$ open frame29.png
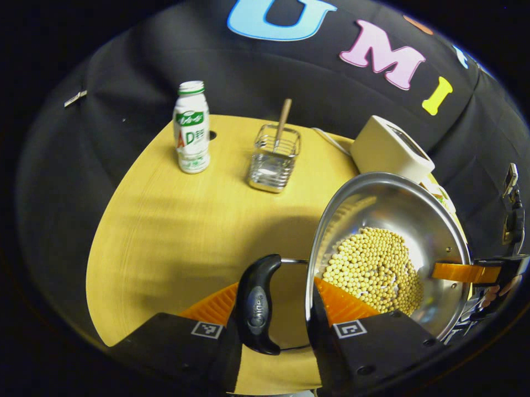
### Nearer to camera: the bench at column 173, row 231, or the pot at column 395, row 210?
the pot

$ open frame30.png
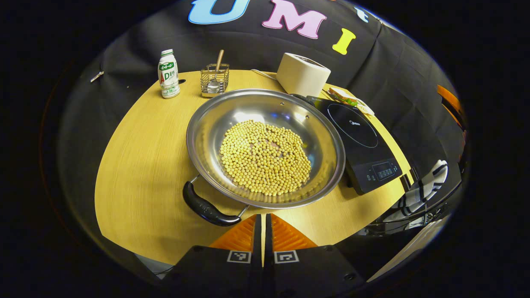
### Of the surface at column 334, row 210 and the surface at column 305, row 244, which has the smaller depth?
the surface at column 305, row 244

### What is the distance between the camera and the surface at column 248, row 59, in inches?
21.8 in

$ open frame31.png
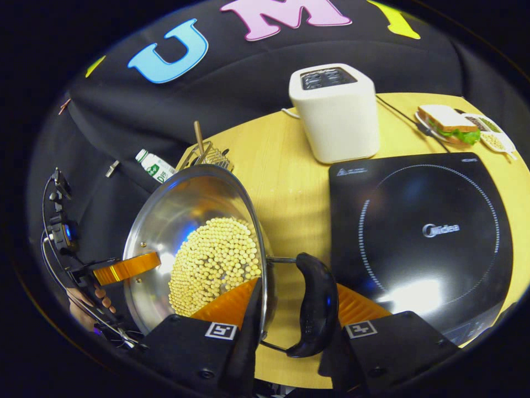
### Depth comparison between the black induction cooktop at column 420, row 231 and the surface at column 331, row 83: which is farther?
the surface at column 331, row 83

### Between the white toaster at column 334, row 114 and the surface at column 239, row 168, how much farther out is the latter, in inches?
9.5 in

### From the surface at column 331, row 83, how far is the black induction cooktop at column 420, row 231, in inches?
10.0 in

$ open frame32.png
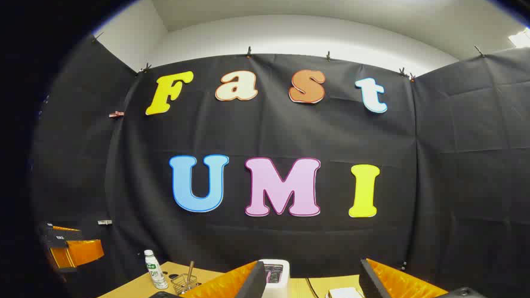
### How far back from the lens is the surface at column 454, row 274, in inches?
13.7 in

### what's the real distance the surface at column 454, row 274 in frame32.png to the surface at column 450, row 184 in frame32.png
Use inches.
21.1 in

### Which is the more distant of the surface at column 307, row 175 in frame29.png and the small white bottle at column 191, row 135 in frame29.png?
the surface at column 307, row 175 in frame29.png

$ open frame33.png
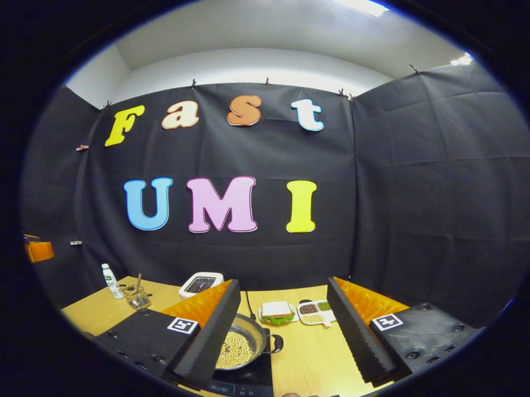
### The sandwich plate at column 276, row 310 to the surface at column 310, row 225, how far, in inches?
22.0 in

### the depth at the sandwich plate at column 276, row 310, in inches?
18.9 in

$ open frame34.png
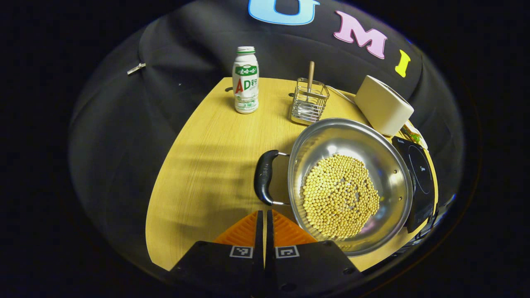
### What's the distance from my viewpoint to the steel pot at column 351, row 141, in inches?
9.4 in

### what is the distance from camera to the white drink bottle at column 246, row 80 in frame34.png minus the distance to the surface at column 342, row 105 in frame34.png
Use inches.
-6.5 in

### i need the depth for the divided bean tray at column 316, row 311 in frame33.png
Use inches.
18.7 in

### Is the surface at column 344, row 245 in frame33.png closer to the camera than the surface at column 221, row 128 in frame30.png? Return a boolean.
false

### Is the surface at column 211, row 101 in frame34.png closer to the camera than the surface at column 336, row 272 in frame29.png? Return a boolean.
false

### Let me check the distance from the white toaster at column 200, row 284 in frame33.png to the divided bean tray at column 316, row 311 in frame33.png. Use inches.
16.4 in

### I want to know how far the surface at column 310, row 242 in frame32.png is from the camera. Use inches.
31.6 in

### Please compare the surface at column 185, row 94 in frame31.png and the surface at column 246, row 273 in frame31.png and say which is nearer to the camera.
the surface at column 246, row 273 in frame31.png

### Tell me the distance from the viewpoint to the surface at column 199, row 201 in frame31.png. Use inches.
8.9 in

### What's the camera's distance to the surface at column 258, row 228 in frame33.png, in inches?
35.0 in

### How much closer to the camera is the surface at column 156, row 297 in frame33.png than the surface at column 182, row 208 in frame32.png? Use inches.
11.4 in

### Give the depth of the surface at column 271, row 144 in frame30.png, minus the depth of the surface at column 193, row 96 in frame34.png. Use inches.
-10.9 in

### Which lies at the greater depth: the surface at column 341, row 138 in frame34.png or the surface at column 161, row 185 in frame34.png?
the surface at column 341, row 138 in frame34.png

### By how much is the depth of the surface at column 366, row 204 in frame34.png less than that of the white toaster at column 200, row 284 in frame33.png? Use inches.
13.7 in

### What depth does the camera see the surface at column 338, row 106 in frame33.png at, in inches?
40.8 in

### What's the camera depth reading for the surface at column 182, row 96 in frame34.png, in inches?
21.3 in

